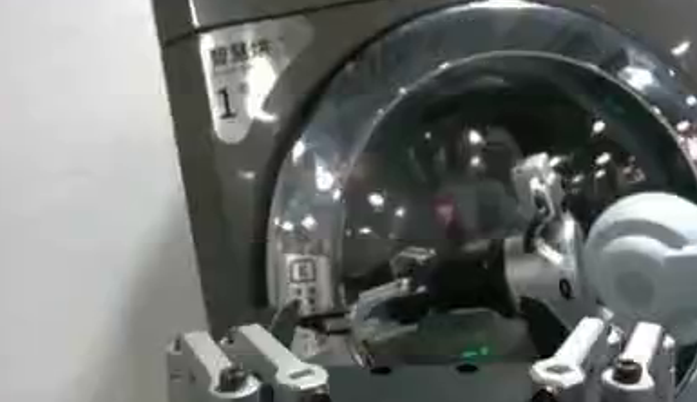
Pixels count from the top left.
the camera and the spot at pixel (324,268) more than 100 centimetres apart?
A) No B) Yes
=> A) No
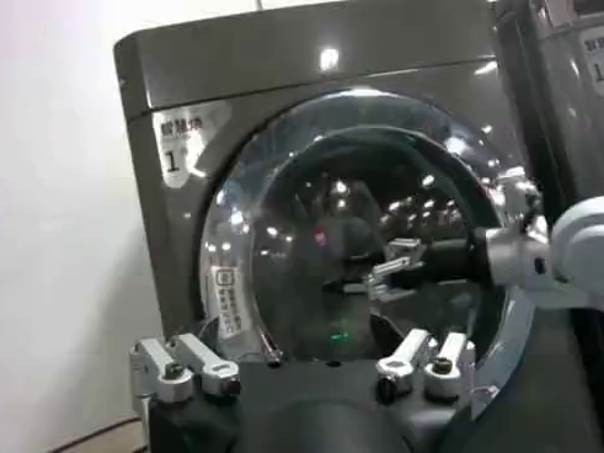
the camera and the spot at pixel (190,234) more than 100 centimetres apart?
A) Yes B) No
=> B) No
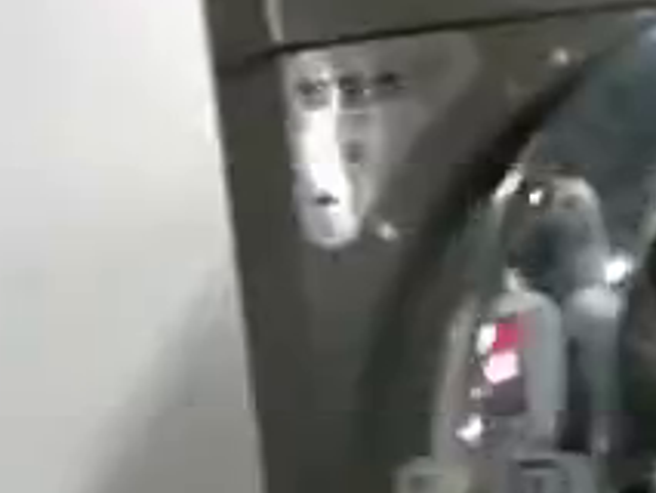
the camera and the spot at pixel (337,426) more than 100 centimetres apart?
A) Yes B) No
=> B) No
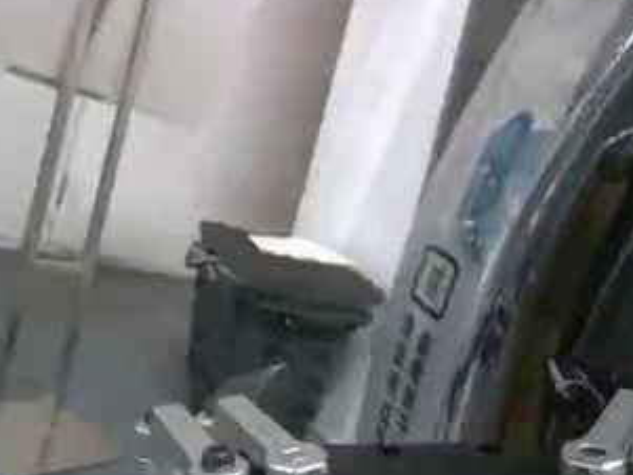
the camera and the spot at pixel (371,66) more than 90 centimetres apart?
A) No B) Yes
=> B) Yes
